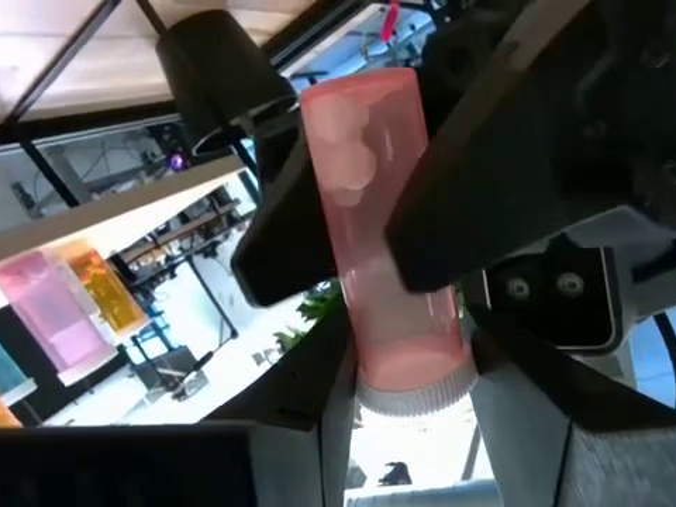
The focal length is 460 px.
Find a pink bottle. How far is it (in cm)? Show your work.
Location: (362, 113)
Opposite edges: (354, 74), (422, 413)
Size in pixels = √((422 - 354)² + (413 - 74)²) = 346 px
Real size ≈ 6.3 cm
Depth = focal length × real size / size in pixels = 460 × 6.3 / 346 = 8.4 cm
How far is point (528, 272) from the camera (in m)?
0.165
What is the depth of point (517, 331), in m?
0.090
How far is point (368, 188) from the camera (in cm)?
8.3
